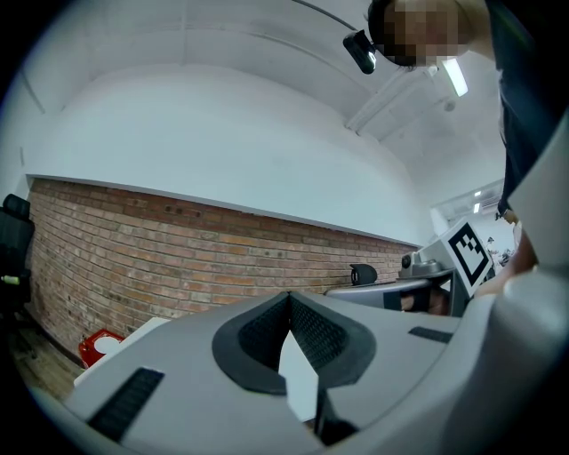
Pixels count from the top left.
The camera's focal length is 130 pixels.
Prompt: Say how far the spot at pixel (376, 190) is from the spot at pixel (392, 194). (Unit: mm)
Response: 420 millimeters

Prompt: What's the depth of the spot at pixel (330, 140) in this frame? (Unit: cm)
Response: 113.6 centimeters

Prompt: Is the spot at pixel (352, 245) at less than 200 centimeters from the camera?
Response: Yes

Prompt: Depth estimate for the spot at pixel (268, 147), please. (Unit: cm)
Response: 83.7 centimeters

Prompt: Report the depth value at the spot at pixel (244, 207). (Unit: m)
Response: 0.709 meters

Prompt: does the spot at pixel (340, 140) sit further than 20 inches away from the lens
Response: Yes

